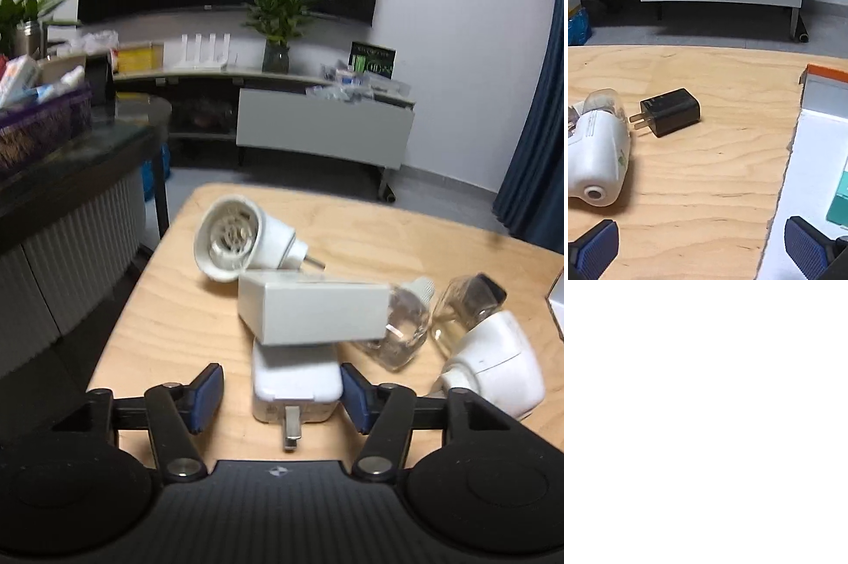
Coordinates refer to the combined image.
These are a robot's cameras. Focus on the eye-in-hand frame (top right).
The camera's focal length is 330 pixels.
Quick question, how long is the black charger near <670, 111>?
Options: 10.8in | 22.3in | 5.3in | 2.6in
2.6in
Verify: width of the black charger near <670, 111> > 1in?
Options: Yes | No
Yes
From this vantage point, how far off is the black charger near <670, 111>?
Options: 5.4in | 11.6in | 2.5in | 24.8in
11.6in
